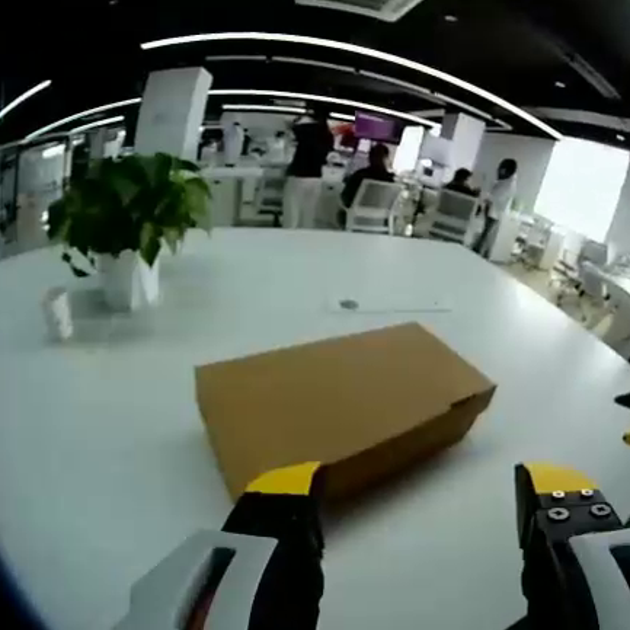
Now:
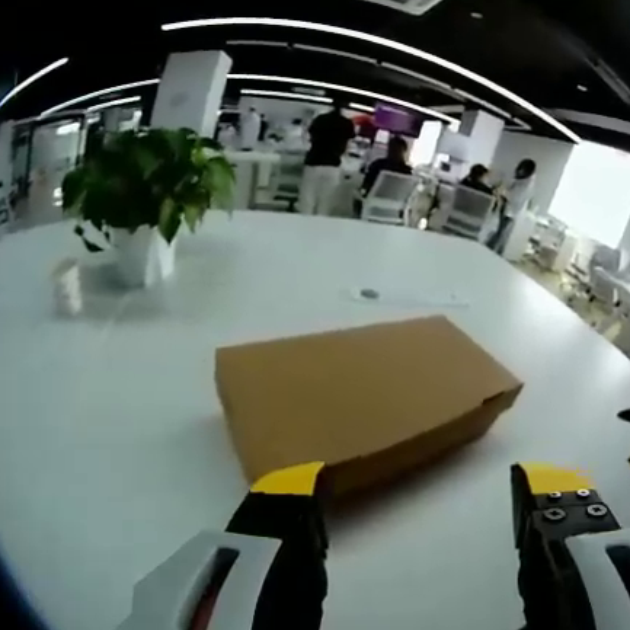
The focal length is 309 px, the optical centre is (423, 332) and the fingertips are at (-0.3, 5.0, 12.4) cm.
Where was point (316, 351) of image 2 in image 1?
[291, 364]
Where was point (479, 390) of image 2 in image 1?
[452, 393]
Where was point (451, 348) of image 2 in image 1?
[424, 353]
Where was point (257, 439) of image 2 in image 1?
[237, 451]
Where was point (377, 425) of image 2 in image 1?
[350, 431]
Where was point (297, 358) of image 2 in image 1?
[272, 372]
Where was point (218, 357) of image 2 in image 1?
[198, 374]
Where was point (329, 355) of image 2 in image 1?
[303, 367]
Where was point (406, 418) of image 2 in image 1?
[380, 423]
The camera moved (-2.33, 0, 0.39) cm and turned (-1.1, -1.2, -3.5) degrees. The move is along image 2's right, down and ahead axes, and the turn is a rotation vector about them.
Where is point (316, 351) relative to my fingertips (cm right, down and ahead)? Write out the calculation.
In image 1: (291, 364)
Lens distortion: too large to triangulate
Depth by eye ≈ 29.0 cm
Right of the camera ≈ -10.5 cm
Down from the camera ≈ 1.9 cm
Offset = (right, down, depth) − fingertips = (-10.5, 1.9, 29.0) − (-0.3, 5.0, 12.4) = (-10.2, -3.1, 16.6) cm
If I closed now, would that point be between the fingertips? no
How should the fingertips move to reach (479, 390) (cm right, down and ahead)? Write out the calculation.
In image 1: (452, 393)
Lens distortion: small
Corrected for the turn = (452, 393) rotated by (1.1, 1.2, 3.5) degrees = (455, 389)
Parallax in x = 455 − 479 = -24 px
Pixels from centre = 455 − 423 = 32 px
Depth = (focal length × move right − pixels from centre × move ahead) / parallax = (309 × (-2.33) − 32 × 0.39) / (-24) = (-719.97 − 12.48) / (-24) = -732.45 / (-24) = 30.5 cm
Right of the camera ≈ 5.6 cm
Down from the camera ≈ 5.9 cm
Offset = (right, down, depth) − fingertips = (5.6, 5.9, 30.5) − (-0.3, 5.0, 12.4) = (5.9, 0.9, 18.1) cm
If I closed now, would that point be between the fingertips? no
